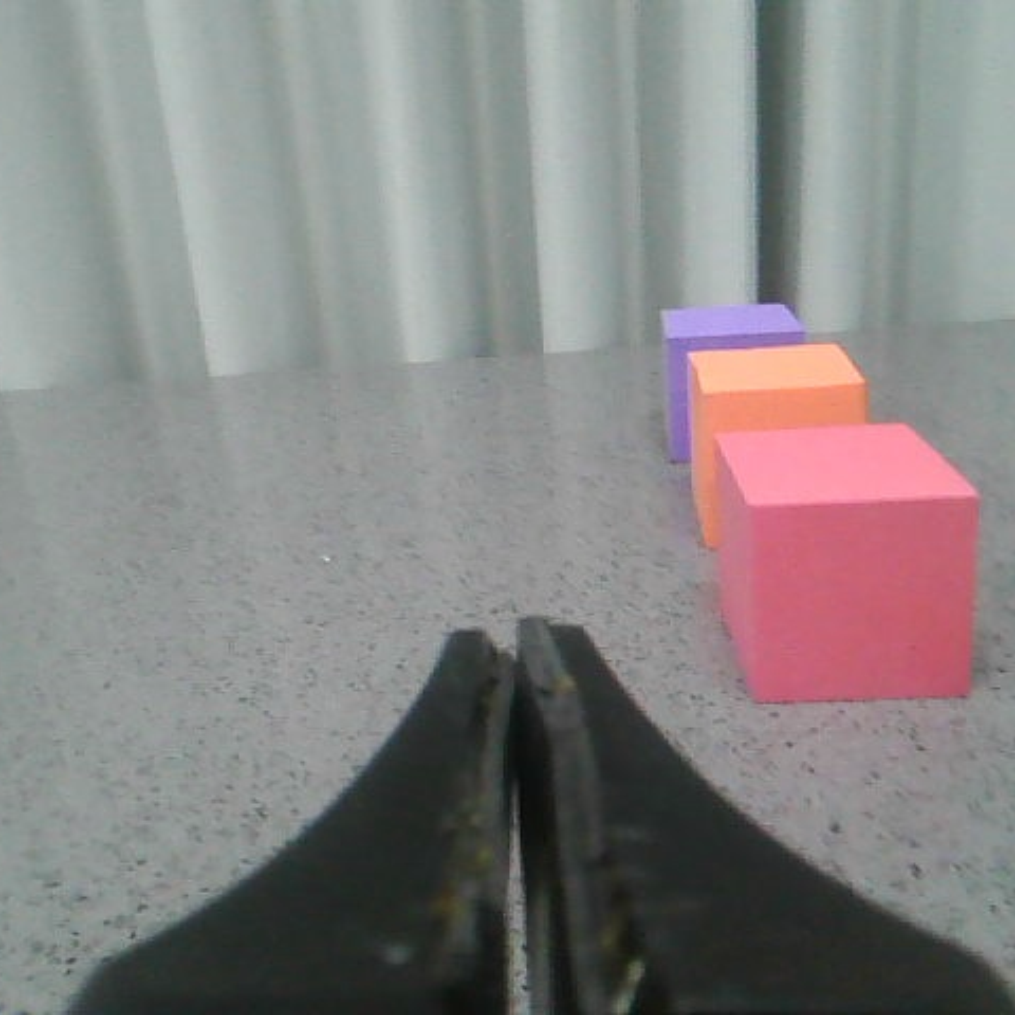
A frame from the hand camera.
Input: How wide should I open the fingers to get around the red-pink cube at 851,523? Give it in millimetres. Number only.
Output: 74
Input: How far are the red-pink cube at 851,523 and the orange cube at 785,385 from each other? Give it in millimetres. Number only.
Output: 108
